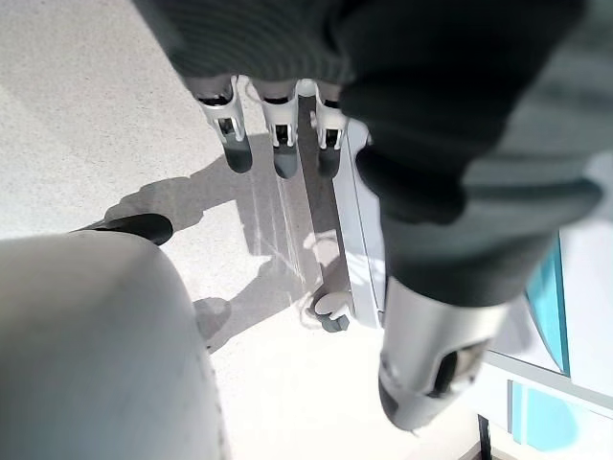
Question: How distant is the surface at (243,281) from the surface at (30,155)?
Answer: Estimated: 17.4 in.

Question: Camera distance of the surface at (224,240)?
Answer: The camera is 26.3 in from the surface at (224,240).

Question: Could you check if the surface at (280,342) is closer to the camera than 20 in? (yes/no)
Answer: No.

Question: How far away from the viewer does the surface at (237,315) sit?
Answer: About 27.0 in from the camera.

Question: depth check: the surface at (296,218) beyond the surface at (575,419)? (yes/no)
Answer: Yes.

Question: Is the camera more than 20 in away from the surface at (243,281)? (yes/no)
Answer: Yes.

